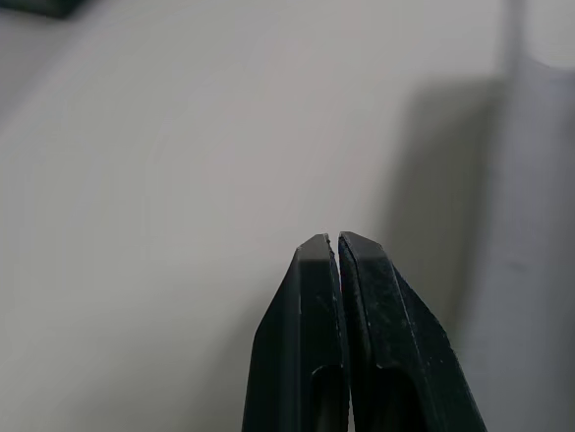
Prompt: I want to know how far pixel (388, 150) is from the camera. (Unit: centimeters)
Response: About 16.4 centimeters from the camera.

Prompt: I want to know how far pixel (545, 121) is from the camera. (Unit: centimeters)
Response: About 14.0 centimeters from the camera.

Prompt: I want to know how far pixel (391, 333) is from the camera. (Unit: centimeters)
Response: About 6.1 centimeters from the camera.

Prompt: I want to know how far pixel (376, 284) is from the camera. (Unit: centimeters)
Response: About 7.0 centimeters from the camera.

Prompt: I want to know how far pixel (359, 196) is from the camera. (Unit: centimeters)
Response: About 15.8 centimeters from the camera.

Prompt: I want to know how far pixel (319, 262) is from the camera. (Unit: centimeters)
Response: About 7.7 centimeters from the camera.

